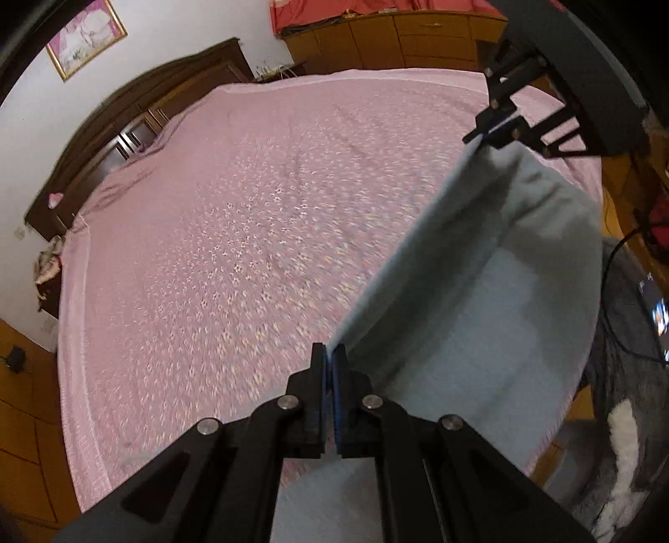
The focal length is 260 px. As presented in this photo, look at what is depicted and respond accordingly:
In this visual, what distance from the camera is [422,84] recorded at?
0.554 meters

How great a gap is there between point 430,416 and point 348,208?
0.289 metres

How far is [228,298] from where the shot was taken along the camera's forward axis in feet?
1.121

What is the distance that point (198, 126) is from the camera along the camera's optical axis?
1022mm

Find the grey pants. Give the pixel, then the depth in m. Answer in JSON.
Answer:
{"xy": [494, 301], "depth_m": 0.226}

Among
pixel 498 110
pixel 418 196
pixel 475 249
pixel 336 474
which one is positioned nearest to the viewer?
pixel 498 110

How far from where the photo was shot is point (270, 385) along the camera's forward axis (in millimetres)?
259

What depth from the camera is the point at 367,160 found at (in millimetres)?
412

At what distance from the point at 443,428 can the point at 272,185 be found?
47.2cm

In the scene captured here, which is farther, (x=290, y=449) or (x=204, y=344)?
(x=204, y=344)

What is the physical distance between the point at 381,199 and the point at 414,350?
0.732 ft

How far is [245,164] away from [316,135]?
180 mm

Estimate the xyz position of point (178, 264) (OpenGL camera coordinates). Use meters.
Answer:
(-0.269, 0.036, -0.426)

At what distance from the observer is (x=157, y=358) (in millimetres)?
327

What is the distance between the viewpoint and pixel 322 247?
338 mm

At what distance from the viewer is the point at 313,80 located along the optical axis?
87.2 cm

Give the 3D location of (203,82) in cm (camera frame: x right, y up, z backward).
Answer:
(-90.2, 151.6, -134.1)

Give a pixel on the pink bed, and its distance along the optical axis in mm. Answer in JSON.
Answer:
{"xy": [234, 234], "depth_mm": 412}

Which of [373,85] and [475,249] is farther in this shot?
[373,85]
